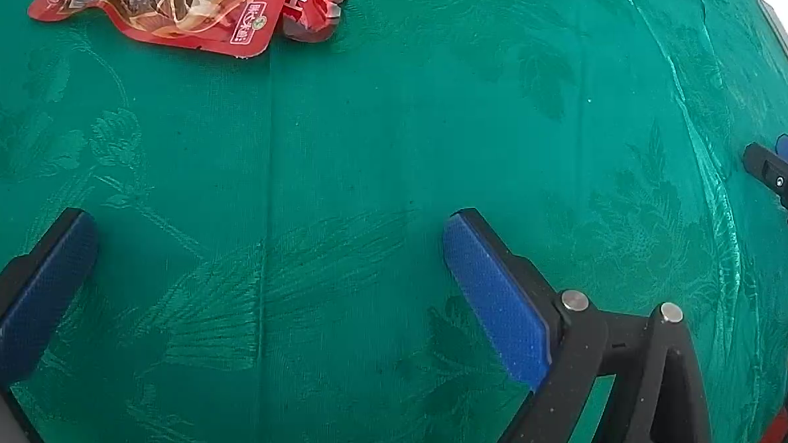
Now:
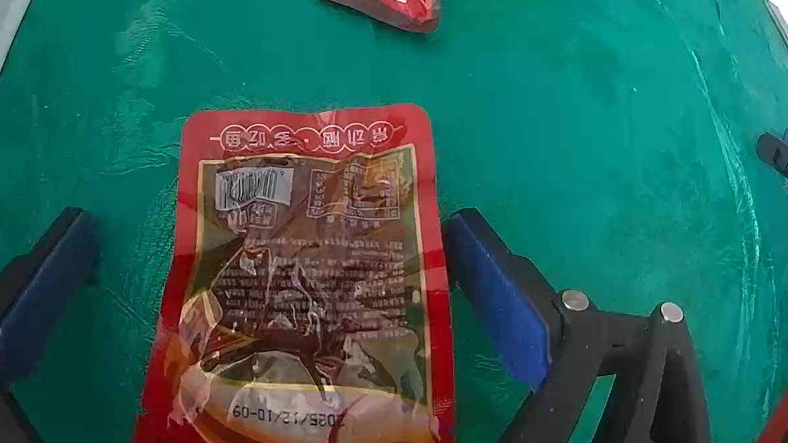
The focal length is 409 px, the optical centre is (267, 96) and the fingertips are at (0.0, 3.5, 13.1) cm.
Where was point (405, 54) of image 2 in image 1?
[301, 67]
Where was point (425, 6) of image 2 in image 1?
[324, 15]
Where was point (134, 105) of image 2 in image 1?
[38, 119]
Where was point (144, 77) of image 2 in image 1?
[49, 91]
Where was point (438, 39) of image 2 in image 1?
[346, 49]
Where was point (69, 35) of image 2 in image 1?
out of view
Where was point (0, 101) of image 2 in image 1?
out of view
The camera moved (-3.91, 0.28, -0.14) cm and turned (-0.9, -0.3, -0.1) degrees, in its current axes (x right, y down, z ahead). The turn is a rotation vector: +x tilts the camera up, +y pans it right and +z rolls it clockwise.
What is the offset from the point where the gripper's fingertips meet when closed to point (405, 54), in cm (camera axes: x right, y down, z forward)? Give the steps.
Same point in image 1: (301, 67)
Lens distortion: small
With the camera's turn undone = (301, 67) rotated by (0.9, 0.3, 0.1) degrees = (303, 61)
Shift in x = 303 − 405 = -102 px
Pixels from centre = 303 − 267 = 36 px
Depth = (focal length × move right − pixels from centre × move ahead) / shift = (409 × (-3.91) − 36 × (-0.14)) / (-102) = (-1599.19 − (-5.04)) / (-102) = -1594.15 / (-102) = 15.6 cm
Right of the camera ≈ 5.5 cm
Down from the camera ≈ -1.7 cm
Offset = (right, down, depth) − fingertips = (5.5, -1.7, 15.6) − (0.0, 3.5, 13.1) = (5.5, -5.2, 2.5) cm
Between the fingers? no
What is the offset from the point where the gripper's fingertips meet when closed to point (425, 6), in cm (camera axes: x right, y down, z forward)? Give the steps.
Same point in image 1: (324, 15)
Lens distortion: too large to triangulate
Depth ≈ 15.3 cm
Right of the camera ≈ 6.3 cm
Down from the camera ≈ -3.6 cm
Offset = (right, down, depth) − fingertips = (6.3, -3.6, 15.3) − (0.0, 3.5, 13.1) = (6.3, -7.1, 2.2) cm
Between the fingers? no
